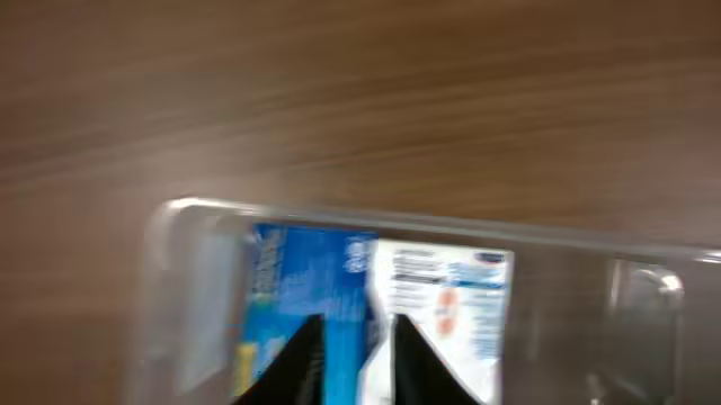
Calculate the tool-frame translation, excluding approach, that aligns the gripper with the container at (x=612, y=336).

It's 0.162m right and 0.107m down in the gripper's frame.

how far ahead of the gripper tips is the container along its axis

Estimated 0.101m.

